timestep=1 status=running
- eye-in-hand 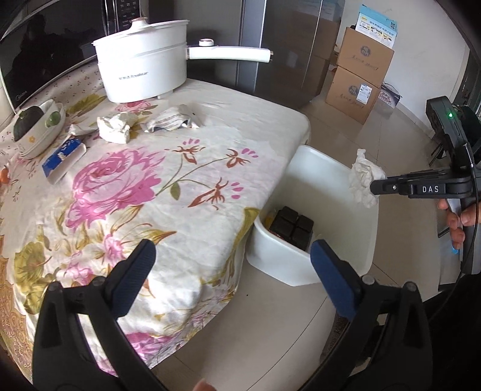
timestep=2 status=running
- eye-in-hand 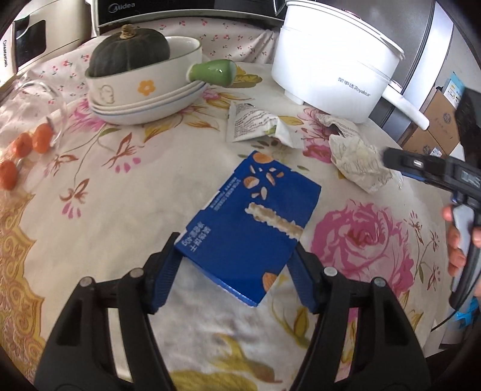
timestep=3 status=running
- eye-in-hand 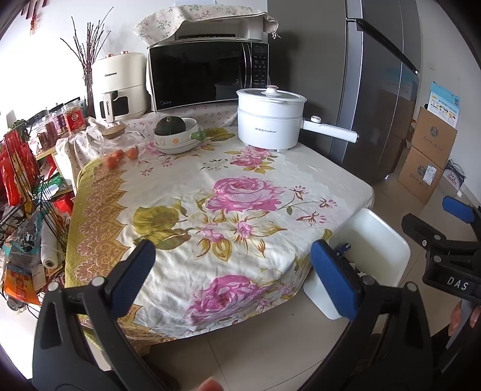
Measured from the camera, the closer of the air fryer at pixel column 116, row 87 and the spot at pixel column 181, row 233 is the spot at pixel column 181, row 233.
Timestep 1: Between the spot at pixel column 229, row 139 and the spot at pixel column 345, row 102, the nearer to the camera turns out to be the spot at pixel column 229, row 139.
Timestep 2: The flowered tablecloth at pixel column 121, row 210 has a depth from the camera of 13.0 centimetres.
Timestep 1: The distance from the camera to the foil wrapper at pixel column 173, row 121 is 27.4 centimetres.
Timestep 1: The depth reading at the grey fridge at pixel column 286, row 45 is 43.7 centimetres.
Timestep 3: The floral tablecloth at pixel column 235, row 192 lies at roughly 41.9 centimetres from the camera.
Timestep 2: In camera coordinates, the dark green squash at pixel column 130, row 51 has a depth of 12.3 centimetres.
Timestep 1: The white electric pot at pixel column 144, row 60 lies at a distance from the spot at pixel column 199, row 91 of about 15.3 centimetres.
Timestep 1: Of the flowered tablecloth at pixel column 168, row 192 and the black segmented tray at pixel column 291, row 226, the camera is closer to the flowered tablecloth.
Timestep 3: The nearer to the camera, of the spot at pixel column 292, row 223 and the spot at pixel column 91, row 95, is the spot at pixel column 292, row 223.
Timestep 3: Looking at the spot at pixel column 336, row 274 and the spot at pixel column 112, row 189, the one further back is the spot at pixel column 112, row 189.
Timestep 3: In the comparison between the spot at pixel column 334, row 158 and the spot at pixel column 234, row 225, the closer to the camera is the spot at pixel column 234, row 225.
